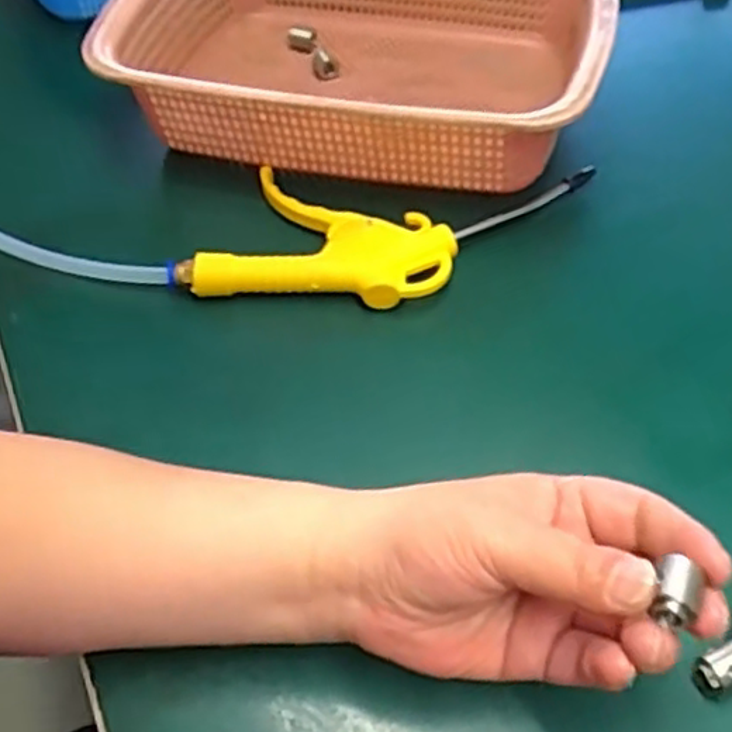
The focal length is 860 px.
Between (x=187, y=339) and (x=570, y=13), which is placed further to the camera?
(x=570, y=13)

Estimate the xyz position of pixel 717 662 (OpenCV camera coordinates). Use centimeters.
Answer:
(12.9, 10.8, 31.8)

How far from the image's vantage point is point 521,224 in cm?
49.6

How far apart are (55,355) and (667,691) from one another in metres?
0.339

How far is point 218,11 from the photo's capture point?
62.4 cm

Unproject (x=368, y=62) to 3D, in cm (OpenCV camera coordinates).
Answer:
(0.1, -21.7, 60.4)

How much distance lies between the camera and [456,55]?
0.613 meters

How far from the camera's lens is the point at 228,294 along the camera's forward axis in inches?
18.46

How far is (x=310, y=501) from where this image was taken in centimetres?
31.8

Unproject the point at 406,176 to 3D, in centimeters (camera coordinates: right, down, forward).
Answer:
(2.3, -10.9, 48.8)

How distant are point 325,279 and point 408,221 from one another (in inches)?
2.34

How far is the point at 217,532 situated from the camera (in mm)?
311

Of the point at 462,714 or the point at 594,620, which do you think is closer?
the point at 594,620

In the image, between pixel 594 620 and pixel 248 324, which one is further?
pixel 248 324

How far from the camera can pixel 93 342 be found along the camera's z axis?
1.546 feet

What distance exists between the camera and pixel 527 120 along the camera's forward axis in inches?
16.86

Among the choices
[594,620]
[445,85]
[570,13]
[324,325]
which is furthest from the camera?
[445,85]

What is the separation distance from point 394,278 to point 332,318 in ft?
0.132

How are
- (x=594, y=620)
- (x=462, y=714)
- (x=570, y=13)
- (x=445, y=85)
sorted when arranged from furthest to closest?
(x=445, y=85) > (x=570, y=13) > (x=462, y=714) > (x=594, y=620)

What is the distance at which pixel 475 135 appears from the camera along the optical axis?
1.451 feet

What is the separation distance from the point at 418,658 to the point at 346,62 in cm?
43.5

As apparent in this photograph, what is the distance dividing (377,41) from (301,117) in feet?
0.656

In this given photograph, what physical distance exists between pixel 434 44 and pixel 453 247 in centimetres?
22.9
